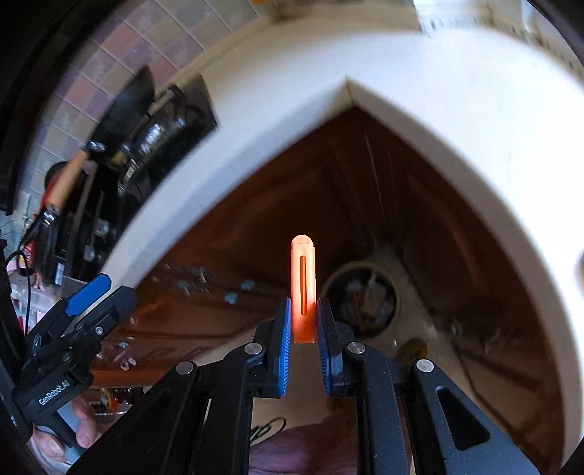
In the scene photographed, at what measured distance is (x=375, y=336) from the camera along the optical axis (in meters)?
0.70

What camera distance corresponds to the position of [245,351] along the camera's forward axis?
75mm

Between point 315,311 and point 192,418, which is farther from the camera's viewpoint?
point 315,311

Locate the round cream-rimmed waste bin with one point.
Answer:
(359, 299)

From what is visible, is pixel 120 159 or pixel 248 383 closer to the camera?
pixel 248 383

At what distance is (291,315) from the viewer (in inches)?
4.59

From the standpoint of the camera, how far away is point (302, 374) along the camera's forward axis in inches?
33.13

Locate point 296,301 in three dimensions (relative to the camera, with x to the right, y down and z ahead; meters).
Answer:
(-0.002, 0.030, 0.120)

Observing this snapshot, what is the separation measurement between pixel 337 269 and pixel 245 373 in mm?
743

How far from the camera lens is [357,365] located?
7.2 centimetres

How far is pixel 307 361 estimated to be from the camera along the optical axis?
84.9 centimetres

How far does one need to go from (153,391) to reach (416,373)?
0.09 meters

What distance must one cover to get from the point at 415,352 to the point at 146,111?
3.475 feet

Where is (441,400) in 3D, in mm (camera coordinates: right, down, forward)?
(48, 52, 51)

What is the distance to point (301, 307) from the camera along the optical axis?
119 mm

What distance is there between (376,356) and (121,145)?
0.51 m

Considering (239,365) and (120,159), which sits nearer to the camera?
(239,365)

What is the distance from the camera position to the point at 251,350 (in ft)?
0.25
